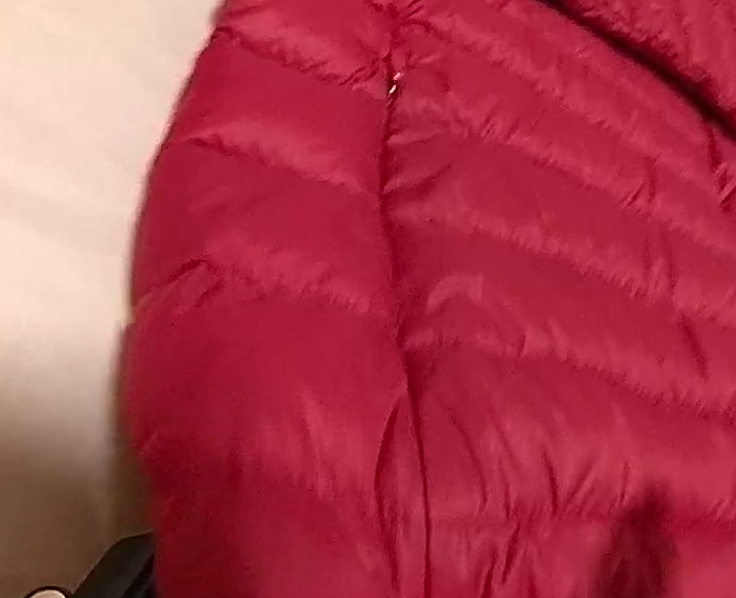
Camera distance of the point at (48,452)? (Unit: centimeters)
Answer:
~10.3 centimeters
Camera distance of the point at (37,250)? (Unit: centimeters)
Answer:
~11.7 centimeters
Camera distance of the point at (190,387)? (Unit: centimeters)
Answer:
~9.7 centimeters
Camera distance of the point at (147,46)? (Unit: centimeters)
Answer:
~15.1 centimeters
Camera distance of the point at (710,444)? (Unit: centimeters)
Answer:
~14.1 centimeters
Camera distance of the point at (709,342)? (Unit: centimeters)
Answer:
~17.0 centimeters
